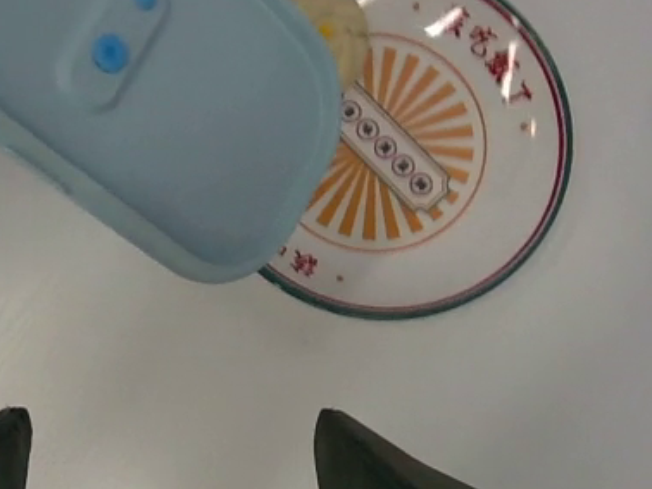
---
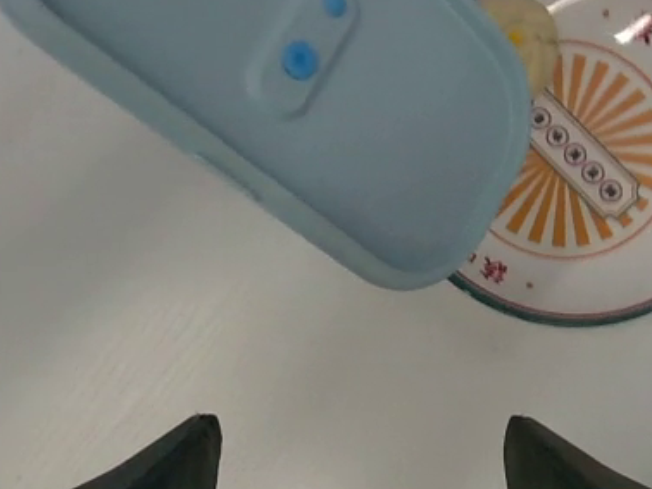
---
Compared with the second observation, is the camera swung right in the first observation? Yes.
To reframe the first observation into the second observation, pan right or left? Left.
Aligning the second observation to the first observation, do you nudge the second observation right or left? Left.
